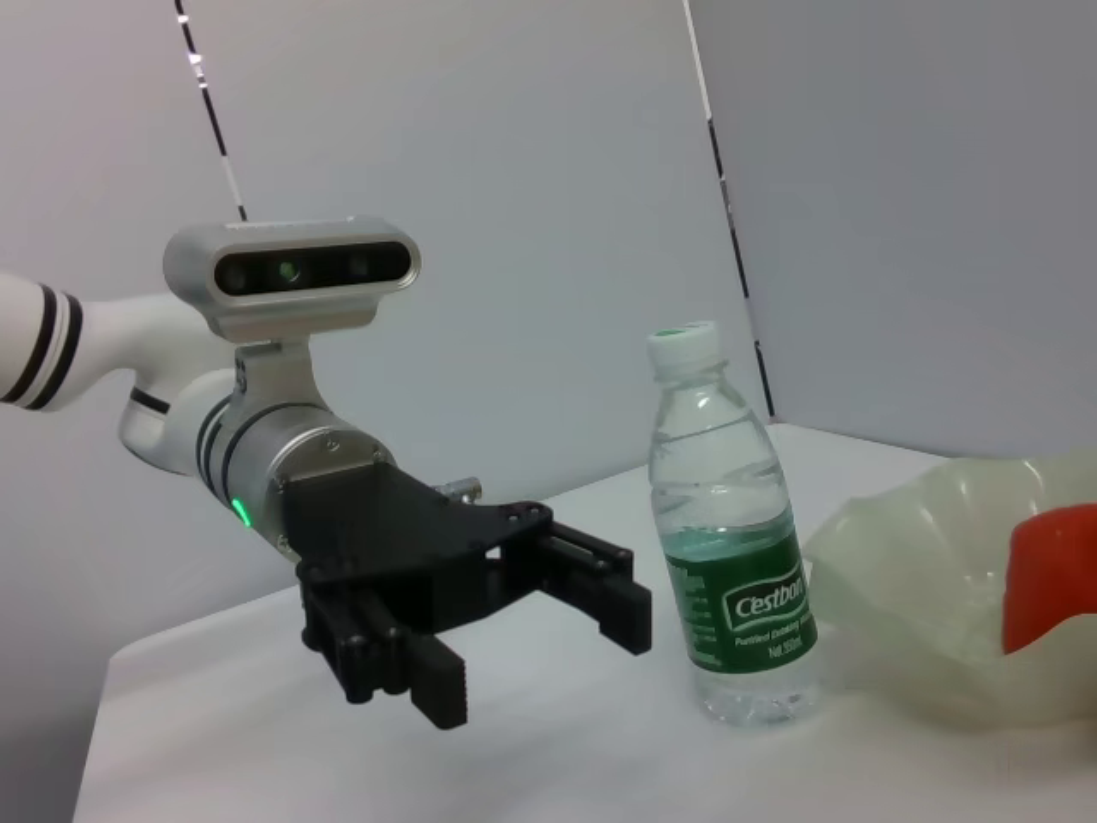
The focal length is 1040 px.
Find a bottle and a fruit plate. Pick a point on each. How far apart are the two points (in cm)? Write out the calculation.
Bottle: pixel (737, 568), depth ≈ 44.1 cm
Fruit plate: pixel (909, 585), depth ≈ 51.6 cm
Gap across the image ≈ 9.9 cm
Depth gap = 51.6 - 44.1 = 7.5 cm
Total distance = √(gap across the image² + depth gap²) = √(9.9² + 7.5²) = 12.4 cm
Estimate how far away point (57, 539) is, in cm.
78.5
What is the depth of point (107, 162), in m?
0.774
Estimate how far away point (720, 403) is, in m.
0.445
